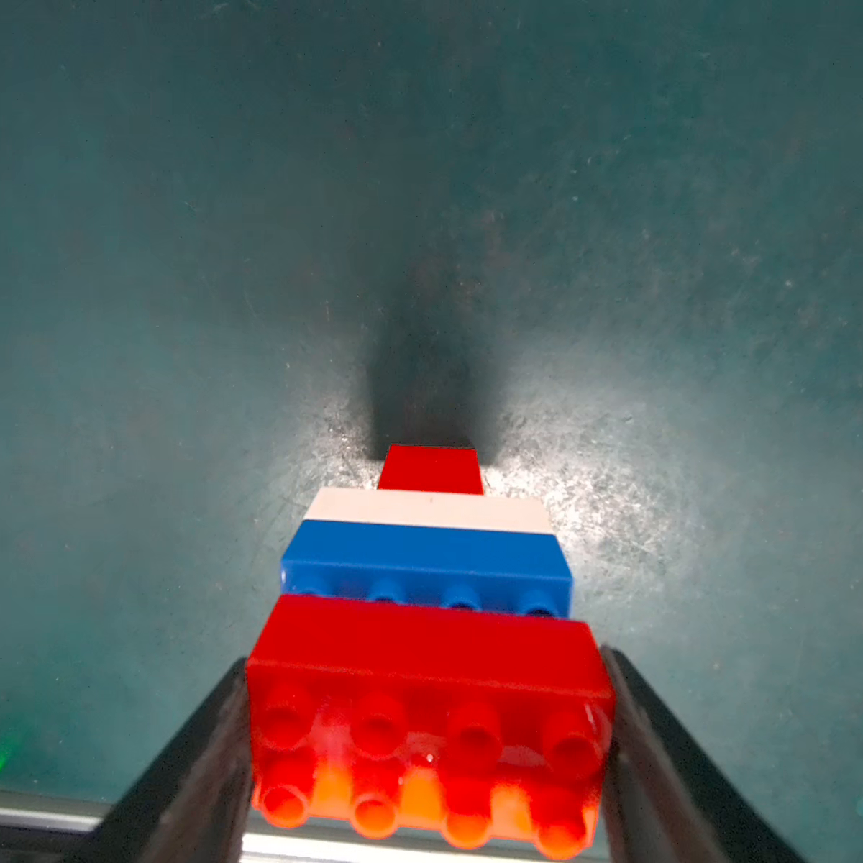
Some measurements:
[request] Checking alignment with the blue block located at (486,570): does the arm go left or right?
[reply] Right.
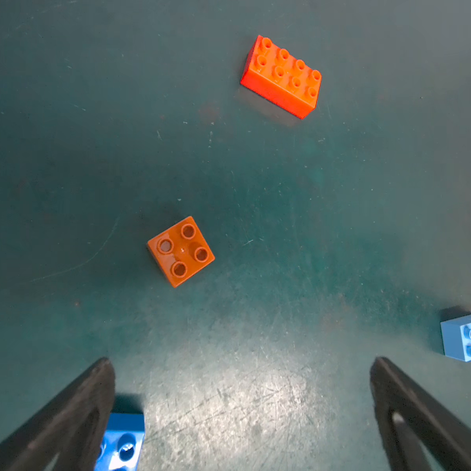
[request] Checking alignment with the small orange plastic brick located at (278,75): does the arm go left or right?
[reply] Right.
